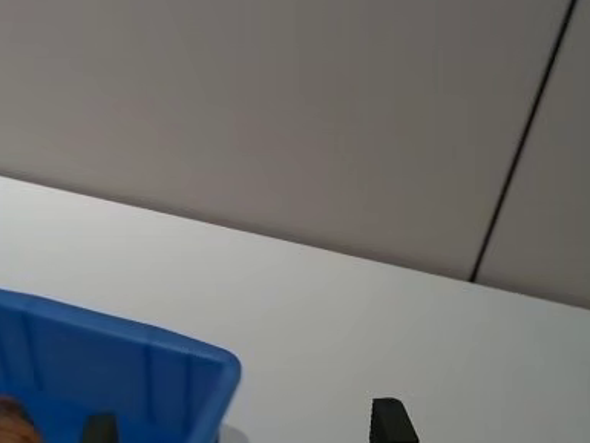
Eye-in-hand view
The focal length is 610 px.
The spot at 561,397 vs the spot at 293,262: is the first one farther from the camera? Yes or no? No.
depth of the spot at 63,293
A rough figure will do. Roughly 43 cm.
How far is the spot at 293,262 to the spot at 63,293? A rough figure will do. I get 18 cm.
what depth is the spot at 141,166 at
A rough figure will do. Looks like 53 cm.
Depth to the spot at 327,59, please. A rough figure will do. Estimated at 45 cm.
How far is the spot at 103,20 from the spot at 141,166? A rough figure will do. About 12 cm, straight-line.
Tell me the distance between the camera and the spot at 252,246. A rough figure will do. Roughly 51 cm from the viewpoint.
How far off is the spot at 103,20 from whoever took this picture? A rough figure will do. Approximately 47 cm.
